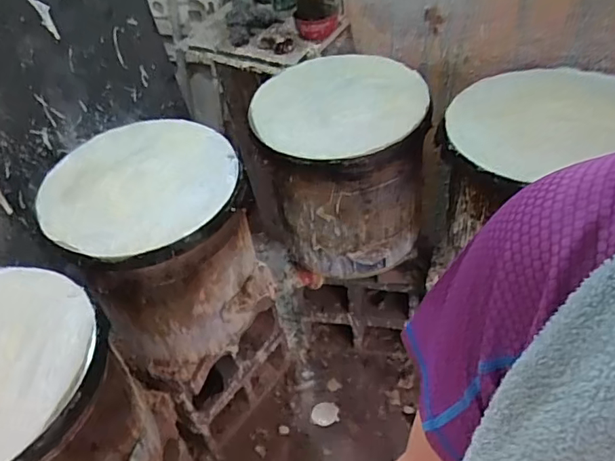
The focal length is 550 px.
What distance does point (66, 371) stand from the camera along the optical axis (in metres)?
0.803

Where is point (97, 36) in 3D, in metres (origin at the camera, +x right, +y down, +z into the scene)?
(-0.531, -0.493, 1.384)

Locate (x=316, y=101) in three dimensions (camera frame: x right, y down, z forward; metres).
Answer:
(0.022, -0.300, 1.267)

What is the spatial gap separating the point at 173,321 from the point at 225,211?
292 millimetres

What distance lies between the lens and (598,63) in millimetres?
1298

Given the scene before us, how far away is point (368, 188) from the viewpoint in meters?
1.214

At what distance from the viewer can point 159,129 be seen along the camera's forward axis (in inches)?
47.56

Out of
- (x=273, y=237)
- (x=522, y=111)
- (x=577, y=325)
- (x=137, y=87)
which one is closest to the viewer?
(x=577, y=325)

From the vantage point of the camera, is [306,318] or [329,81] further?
[306,318]

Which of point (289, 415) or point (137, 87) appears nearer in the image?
point (137, 87)

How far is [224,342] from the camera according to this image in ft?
4.318

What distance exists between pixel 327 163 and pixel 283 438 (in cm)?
99.3

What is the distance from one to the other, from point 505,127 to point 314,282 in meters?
0.694

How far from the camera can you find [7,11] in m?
1.167

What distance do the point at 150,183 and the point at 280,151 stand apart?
0.900 ft

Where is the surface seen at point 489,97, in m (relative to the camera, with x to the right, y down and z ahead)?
(0.393, -0.286, 1.176)

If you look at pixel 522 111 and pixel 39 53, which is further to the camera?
pixel 39 53

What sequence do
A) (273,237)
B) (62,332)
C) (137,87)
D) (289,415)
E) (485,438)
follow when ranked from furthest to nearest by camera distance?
(273,237)
(289,415)
(137,87)
(62,332)
(485,438)

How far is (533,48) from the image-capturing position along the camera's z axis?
1328mm

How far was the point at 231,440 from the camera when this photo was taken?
5.561 feet

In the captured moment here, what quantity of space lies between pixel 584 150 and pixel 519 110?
14.9 cm

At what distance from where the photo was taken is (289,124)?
1202 millimetres

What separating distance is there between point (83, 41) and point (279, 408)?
122.0 cm
